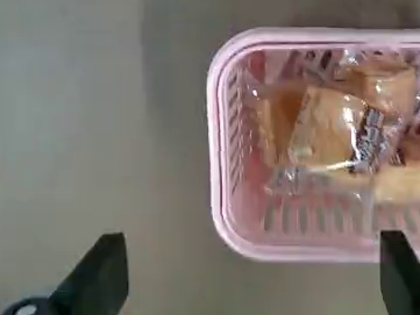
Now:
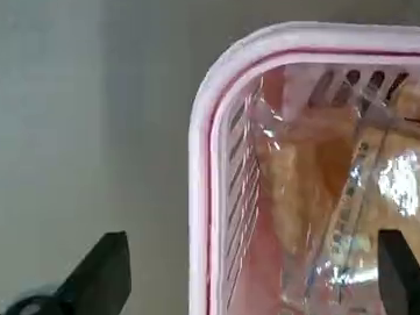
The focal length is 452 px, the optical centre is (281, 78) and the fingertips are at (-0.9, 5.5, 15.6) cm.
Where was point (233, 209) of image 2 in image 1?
[233, 135]
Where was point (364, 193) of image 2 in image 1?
[308, 124]
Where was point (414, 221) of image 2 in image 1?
[337, 137]
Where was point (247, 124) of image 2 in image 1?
[239, 87]
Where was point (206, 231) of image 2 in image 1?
[218, 144]
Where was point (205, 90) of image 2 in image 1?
[213, 65]
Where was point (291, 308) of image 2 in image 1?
[272, 196]
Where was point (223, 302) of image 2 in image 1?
[230, 187]
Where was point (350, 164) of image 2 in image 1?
[300, 108]
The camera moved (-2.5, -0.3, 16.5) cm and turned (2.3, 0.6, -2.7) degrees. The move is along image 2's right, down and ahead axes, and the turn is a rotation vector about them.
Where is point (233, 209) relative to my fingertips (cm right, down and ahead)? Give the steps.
Same point in image 1: (233, 135)
Lens distortion: small
Corrected for the turn = (233, 135) rotated by (-2.3, -0.6, 2.7) degrees = (225, 151)
Parallax in y = 151 − 209 = -58 px
Pixels from centre = 151 − 78 = 73 px
Depth = (focal length × move down − pixels from centre × move ahead) / parallax = (452 × (-0.3) − 73 × 16.5) / (-58) = (-135.6 − 1204.5) / (-58) = -1340.1 / (-58) = 23.1 cm
Right of the camera = (x − centre x) × depth / focal length = (233 − 281) × 23.1 / 452 = -2.5 cm
Down from the camera = (y − centre y) × depth / focal length = (209 − 78) × 23.1 / 452 = 6.7 cm
Offset = (right, down, depth) − fingertips = (-2.5, 6.7, 23.1) − (-0.9, 5.5, 15.6) = (-1.6, 1.2, 7.5) cm
Would the fingertips close on that exact spot? no
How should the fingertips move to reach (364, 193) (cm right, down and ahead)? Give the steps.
Same point in image 1: (308, 124)
Lens distortion: small
Corrected for the turn = (308, 124) rotated by (-2.3, -0.6, 2.7) degrees = (301, 143)
Parallax in x = 301 − 364 = -63 px
Pixels from centre = 301 − 281 = 20 px
Depth = (focal length × move right − pixels from centre × move ahead) / parallax = (452 × (-2.5) − 20 × 16.5) / (-63) = (-1130 − 330) / (-63) = -1460 / (-63) = 23.2 cm
Right of the camera = (x − centre x) × depth / focal length = (364 − 281) × 23.2 / 452 = 4.3 cm
Down from the camera = (y − centre y) × depth / focal length = (193 − 78) × 23.2 / 452 = 5.9 cm
Offset = (right, down, depth) − fingertips = (4.3, 5.9, 23.2) − (-0.9, 5.5, 15.6) = (5.2, 0.4, 7.6) cm
Would the fingertips close on that exact spot? no
